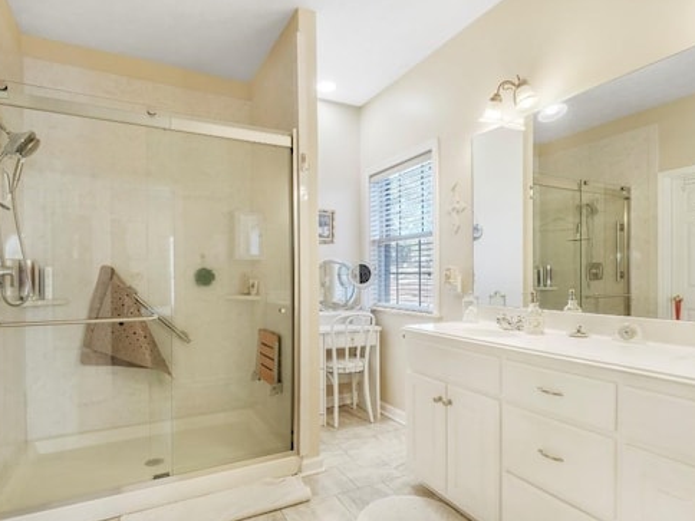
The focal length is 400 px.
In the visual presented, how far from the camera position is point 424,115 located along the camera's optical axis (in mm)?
3049

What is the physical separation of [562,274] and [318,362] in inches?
57.4

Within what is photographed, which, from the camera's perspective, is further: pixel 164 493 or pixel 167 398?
pixel 167 398

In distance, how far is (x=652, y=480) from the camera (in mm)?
1154

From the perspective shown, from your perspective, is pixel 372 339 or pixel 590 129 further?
pixel 372 339

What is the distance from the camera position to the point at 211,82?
3.33m

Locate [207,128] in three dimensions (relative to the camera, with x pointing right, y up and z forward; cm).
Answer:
(-81, 76, 236)

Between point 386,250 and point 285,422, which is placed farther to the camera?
point 386,250

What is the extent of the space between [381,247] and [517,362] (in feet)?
7.09

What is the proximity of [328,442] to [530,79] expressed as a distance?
8.59 feet

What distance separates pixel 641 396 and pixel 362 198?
2904 mm

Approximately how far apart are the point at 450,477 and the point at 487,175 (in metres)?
1.72

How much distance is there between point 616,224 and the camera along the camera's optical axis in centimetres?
182

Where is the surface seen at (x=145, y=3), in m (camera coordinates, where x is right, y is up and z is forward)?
(-1.18, 1.49, 2.42)

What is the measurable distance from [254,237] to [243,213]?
6.7 inches

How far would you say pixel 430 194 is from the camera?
10.1 ft

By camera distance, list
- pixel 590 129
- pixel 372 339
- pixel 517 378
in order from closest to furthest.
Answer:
pixel 517 378, pixel 590 129, pixel 372 339

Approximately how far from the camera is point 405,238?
336cm

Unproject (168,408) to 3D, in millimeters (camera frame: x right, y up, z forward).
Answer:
(-1111, -924, 2466)

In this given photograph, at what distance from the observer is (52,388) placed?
2.41 m

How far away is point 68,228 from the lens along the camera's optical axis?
225 cm

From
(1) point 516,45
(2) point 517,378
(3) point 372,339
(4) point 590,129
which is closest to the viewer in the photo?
(2) point 517,378

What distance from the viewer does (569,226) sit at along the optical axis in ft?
6.71
